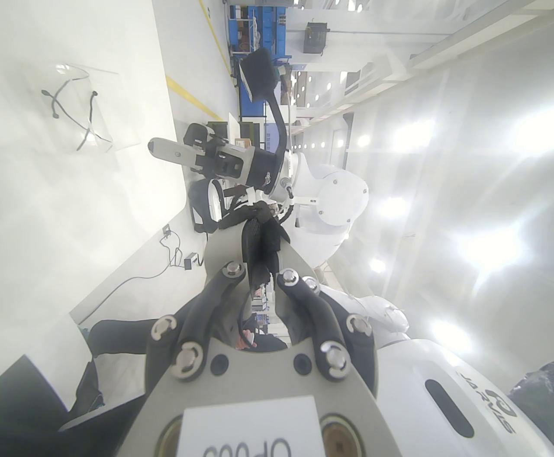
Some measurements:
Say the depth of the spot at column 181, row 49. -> 220.6 centimetres
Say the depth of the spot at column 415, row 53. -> 410.7 centimetres
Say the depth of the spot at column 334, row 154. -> 639.7 centimetres
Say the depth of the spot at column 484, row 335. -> 304.4 centimetres
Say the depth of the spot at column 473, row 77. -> 333.9 centimetres
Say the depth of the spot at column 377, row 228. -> 486.2 centimetres
